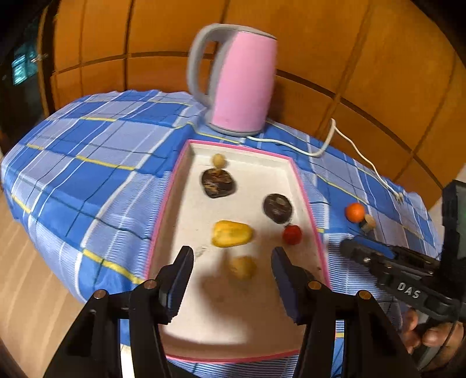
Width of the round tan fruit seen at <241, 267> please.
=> 3cm
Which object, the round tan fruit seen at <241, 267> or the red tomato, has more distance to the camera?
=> the red tomato
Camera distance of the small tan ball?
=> 28cm
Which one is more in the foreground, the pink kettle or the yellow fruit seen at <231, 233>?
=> the yellow fruit
